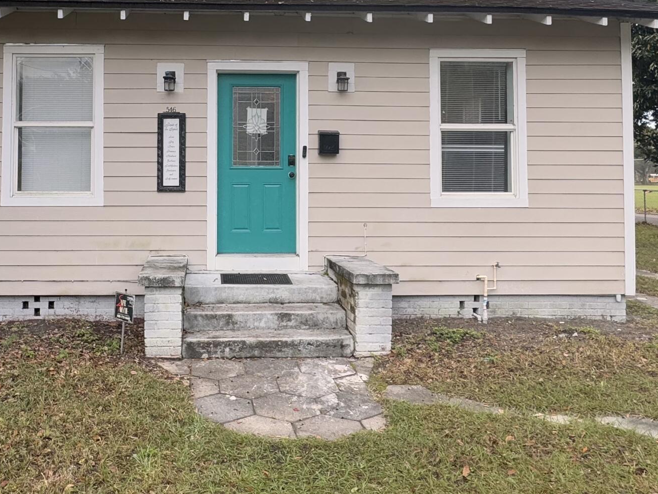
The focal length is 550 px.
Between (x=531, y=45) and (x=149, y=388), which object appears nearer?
(x=149, y=388)

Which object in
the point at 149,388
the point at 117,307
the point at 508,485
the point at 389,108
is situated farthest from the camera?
the point at 389,108

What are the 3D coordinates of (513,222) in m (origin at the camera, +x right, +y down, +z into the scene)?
(1.67, -0.32, 5.80)

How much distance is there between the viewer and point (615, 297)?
6.17 m

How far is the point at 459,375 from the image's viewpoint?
437cm

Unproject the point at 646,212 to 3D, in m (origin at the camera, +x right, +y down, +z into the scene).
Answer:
(10.60, -1.59, 21.92)

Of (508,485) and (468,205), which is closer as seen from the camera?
(508,485)

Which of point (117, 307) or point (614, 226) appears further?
point (614, 226)

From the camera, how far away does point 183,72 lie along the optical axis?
4853 millimetres

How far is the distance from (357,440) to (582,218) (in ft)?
12.3

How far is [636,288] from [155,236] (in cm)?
573

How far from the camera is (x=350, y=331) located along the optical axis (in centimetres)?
466

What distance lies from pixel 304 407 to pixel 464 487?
41.1 inches

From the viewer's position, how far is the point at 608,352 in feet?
16.8

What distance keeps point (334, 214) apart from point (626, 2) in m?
3.51

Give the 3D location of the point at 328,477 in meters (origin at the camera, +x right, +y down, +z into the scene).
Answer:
(-0.07, 1.08, 2.91)

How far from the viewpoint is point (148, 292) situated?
4.11 metres

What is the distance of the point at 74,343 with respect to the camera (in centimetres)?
434

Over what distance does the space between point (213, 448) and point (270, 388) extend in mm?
872

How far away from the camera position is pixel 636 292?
752cm

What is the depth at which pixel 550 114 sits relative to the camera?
5.75m

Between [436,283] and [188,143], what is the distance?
2738 millimetres

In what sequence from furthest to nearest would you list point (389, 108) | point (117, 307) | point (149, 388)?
point (389, 108), point (117, 307), point (149, 388)
